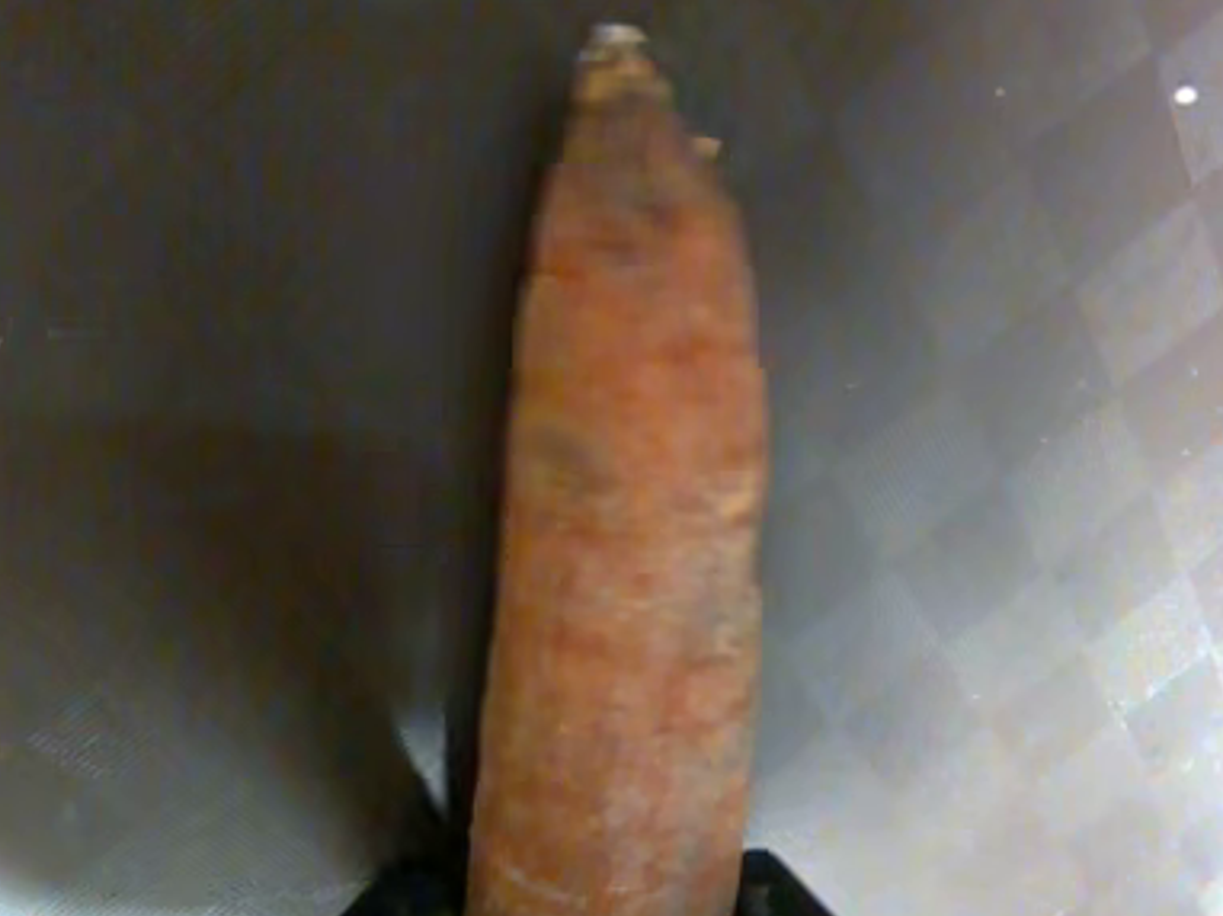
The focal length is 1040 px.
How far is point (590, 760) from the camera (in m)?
0.07
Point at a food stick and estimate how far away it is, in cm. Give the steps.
Location: (622, 600)
Opposite edges: (499, 565), (760, 590)
Span in pixels = sqrt((760 - 499)^2 + (590 - 565)^2) = 262 px
Actual span ≈ 1.9 cm
Distance = focal length * actual span / span in pixels = 1040 * 1.9 / 262 = 7.5 cm
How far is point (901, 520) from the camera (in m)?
0.09
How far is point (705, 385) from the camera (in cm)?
7.0
